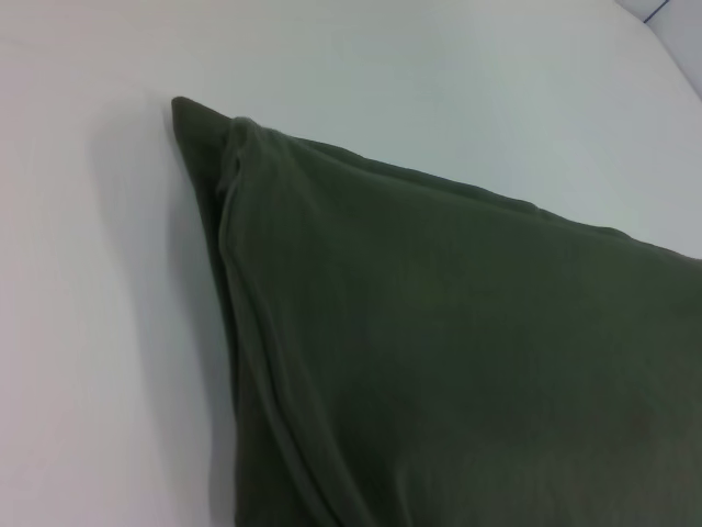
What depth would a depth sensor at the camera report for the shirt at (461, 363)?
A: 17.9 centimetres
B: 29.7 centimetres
B

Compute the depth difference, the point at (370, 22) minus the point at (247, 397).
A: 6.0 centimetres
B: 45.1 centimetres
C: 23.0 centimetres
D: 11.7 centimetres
C

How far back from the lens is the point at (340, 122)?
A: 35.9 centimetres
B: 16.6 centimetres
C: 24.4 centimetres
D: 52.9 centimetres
A

